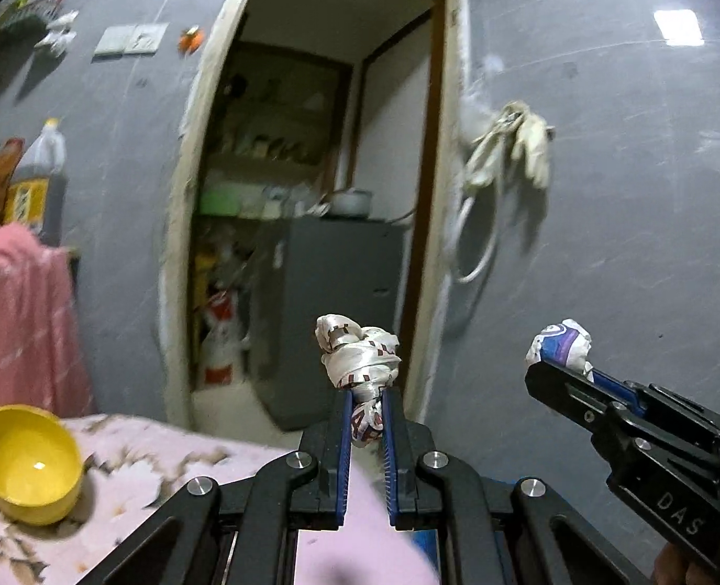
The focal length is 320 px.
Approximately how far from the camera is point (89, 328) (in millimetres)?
514

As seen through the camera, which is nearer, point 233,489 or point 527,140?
point 233,489

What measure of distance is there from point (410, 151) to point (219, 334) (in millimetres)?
1267

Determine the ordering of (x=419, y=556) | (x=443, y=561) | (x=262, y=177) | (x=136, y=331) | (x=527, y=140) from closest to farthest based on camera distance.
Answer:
(x=443, y=561)
(x=419, y=556)
(x=136, y=331)
(x=527, y=140)
(x=262, y=177)

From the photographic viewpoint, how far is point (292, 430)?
1.225 m

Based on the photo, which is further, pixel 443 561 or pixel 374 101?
pixel 374 101

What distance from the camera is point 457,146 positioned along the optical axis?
0.868 m

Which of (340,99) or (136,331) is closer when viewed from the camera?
(136,331)

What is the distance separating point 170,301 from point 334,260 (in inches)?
25.71

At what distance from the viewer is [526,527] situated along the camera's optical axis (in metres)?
0.048

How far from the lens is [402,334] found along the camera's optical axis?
1036 mm

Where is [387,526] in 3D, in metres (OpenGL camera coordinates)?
(0.031, -0.257, -0.286)

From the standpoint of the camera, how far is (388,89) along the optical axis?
151.7 centimetres

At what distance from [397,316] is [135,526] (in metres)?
1.227

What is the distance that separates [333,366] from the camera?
12.8 cm

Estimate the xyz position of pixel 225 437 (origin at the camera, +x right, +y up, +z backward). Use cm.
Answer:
(-53.9, -56.8, -110.9)

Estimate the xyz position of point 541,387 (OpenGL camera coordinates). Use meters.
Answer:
(0.078, -0.040, -0.118)

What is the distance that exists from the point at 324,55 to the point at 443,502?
2.421 m

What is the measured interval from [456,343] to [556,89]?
850mm

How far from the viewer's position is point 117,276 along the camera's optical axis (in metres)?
0.539

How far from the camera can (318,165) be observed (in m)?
1.974

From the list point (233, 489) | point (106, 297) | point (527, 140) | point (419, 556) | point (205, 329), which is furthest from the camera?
point (205, 329)

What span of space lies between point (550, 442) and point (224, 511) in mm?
856
